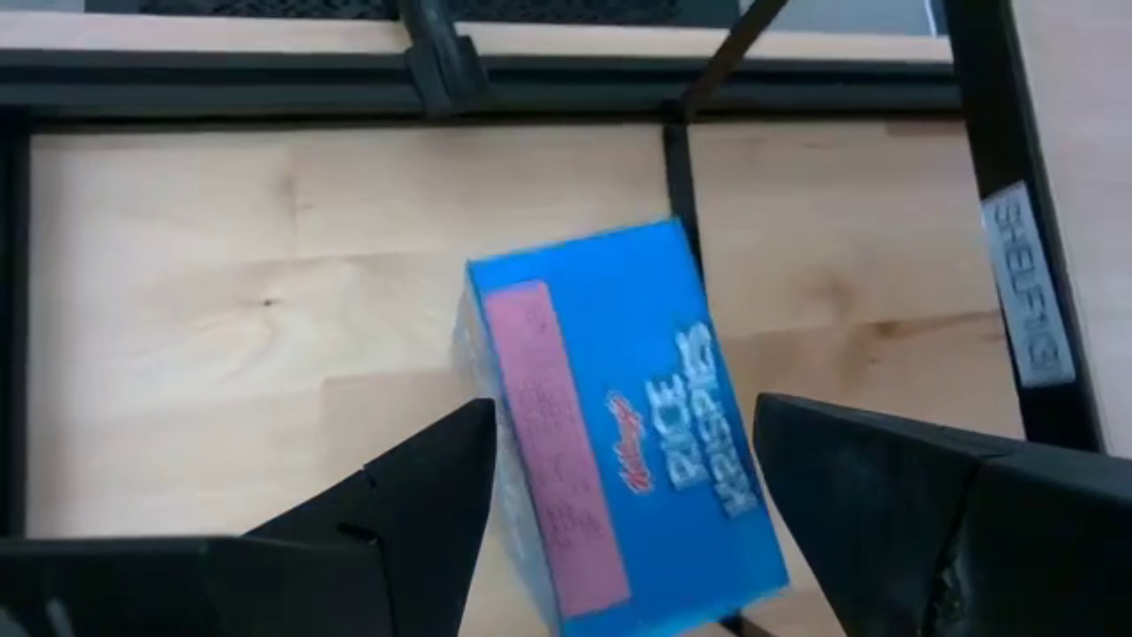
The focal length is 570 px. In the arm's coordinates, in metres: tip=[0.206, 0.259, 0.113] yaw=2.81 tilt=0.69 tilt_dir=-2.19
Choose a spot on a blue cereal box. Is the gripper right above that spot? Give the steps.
Blue cereal box: pixel (646, 554)
Spot straight below the gripper: (624, 424)
Gap right in the image: about 0.000 m
Gap up in the image: about -0.022 m
Image right, in the arm's axes = (cos(yaw), sin(yaw)) = (cos(2.81), sin(2.81)) = (-0.946, 0.326)
Image up, in the arm's axes = (-sin(yaw), cos(yaw)) = (-0.326, -0.946)
Move = gap right * image right + gap up * image up = 0.000 * (-0.946, 0.326) + (-0.022) * (-0.326, -0.946) = (0.007, 0.021) m
Goal = tip + move = (0.206, 0.259) + (0.007, 0.021) = (0.213, 0.280) m
Distance to move = sqrt(0.007^2 + 0.021^2) = 0.022 m
Lined up (within 0.02 m)? 0.022 >= 0.02, so no
